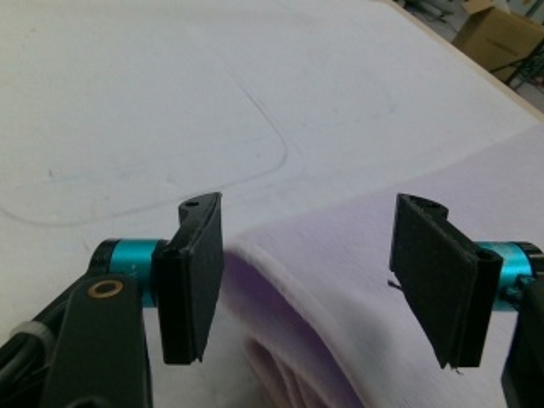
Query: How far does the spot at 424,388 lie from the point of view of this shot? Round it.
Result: 5 inches.
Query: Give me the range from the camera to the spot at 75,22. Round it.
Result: 9 inches.
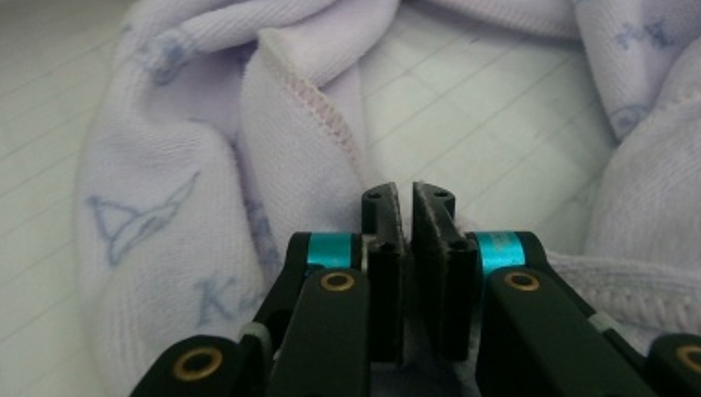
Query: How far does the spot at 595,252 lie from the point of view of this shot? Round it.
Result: 4 inches.
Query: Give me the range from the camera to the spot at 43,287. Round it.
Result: 5 inches.
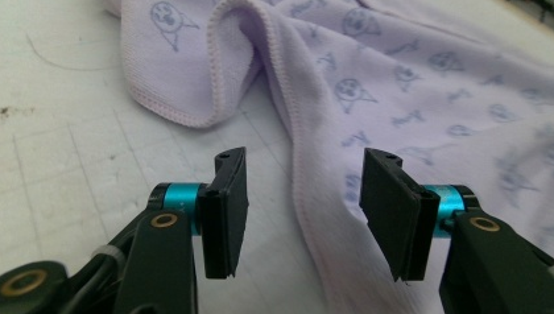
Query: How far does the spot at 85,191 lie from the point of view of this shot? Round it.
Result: 4 inches.
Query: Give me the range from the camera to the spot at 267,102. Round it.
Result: 7 inches.
